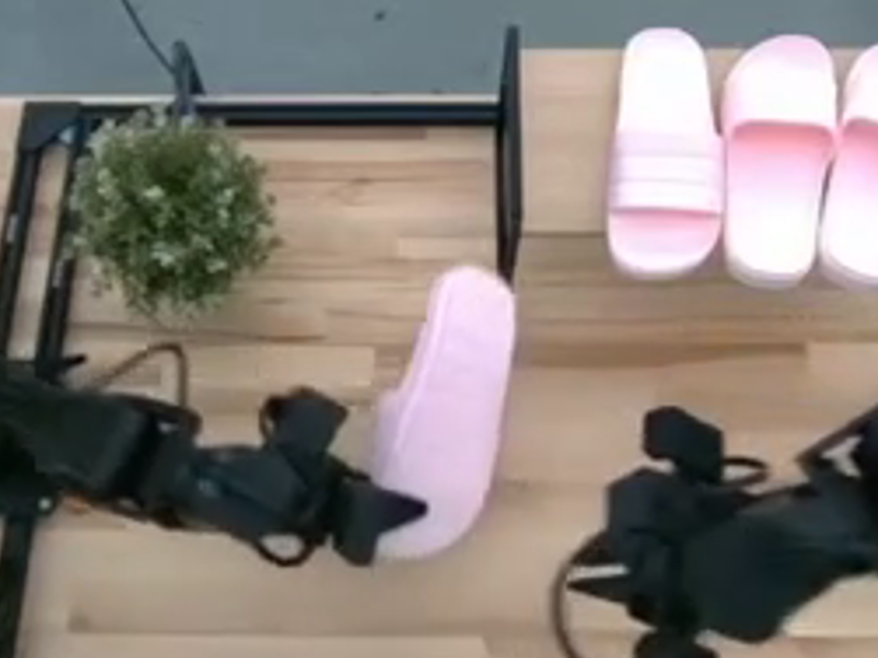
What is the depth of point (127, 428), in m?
0.767
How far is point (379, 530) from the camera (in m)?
0.776
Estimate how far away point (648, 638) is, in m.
0.643
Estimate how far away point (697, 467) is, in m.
0.710
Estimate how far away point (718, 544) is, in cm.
56.3
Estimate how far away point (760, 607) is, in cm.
55.0
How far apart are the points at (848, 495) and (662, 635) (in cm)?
14.0
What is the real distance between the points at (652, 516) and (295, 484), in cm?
30.1
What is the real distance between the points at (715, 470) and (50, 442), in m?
0.438
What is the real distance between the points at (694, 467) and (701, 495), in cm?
5.9
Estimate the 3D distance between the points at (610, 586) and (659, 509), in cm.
9.7
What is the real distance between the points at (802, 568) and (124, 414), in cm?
46.4
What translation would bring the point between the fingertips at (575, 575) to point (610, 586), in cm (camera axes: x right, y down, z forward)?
1.9, -0.4, -4.0
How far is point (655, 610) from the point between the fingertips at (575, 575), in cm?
8.3
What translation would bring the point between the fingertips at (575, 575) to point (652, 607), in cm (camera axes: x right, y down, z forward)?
4.0, -0.1, -7.4
